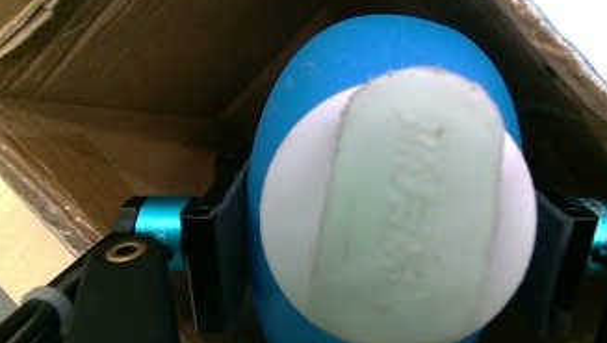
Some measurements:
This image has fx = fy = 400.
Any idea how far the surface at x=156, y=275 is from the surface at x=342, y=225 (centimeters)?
3.1 centimeters
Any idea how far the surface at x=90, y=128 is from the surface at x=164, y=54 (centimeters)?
3.6 centimeters
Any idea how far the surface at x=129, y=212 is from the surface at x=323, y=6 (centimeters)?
18.4 centimeters
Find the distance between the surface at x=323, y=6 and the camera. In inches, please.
9.0 inches
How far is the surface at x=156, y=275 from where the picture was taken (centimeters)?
6.6 centimeters
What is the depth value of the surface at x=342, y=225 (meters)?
0.063 meters
